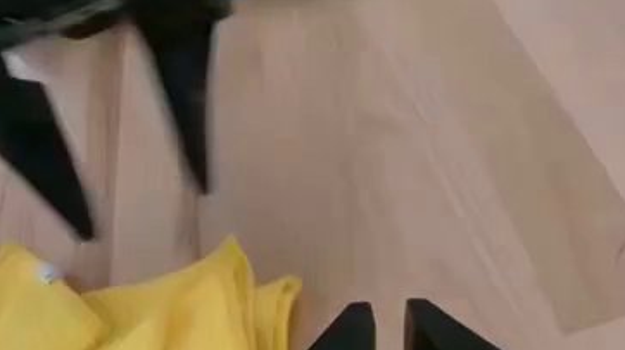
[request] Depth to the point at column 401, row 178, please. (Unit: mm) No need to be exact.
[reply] 269 millimetres
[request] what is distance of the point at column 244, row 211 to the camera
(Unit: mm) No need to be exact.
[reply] 280 millimetres
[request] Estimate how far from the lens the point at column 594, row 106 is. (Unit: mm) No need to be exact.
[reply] 267 millimetres
